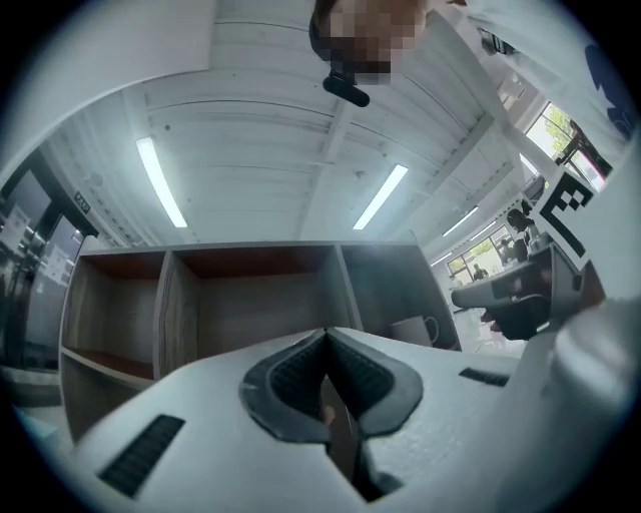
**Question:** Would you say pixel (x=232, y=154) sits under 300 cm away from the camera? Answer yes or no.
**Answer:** yes

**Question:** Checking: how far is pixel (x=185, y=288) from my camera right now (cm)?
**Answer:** 23.5

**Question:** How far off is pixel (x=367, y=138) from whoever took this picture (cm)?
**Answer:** 155.7

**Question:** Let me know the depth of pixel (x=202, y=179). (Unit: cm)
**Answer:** 154.1

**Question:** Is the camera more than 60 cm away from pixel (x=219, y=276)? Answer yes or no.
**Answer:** no

